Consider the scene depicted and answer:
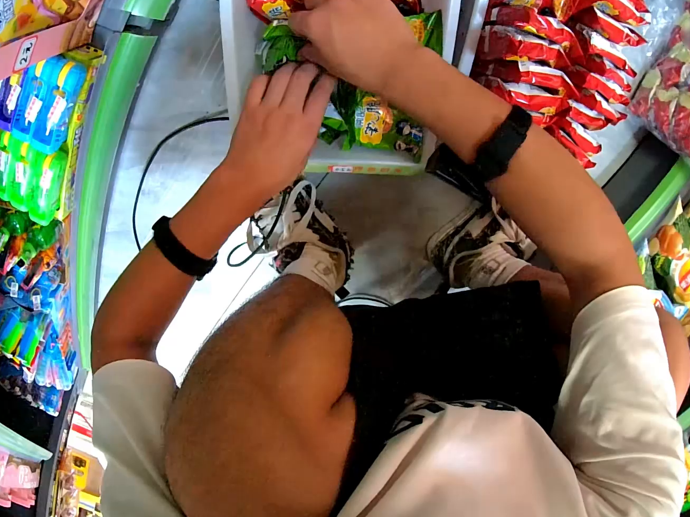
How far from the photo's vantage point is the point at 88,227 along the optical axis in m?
0.34

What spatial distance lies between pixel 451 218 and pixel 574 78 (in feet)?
1.15

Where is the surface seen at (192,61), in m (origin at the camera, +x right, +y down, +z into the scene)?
(-0.207, -0.270, 0.350)

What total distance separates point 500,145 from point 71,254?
0.53 meters

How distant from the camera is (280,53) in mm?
289

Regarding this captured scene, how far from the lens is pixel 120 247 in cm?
54.8

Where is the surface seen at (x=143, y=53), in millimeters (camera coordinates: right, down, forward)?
(-189, -195, 219)

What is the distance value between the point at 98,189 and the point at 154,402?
0.919 ft

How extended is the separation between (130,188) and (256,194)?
0.33m

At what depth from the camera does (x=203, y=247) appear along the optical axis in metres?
0.31

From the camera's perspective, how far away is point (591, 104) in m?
0.26

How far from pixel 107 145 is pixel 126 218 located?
28.7 cm

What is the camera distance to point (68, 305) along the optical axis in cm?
41.2

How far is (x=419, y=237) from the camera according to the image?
0.60m

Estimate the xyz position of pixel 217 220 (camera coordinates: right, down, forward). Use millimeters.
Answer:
(-129, -38, 311)

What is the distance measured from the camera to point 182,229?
0.991ft

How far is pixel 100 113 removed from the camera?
0.770 feet

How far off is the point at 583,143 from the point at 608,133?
0.28m
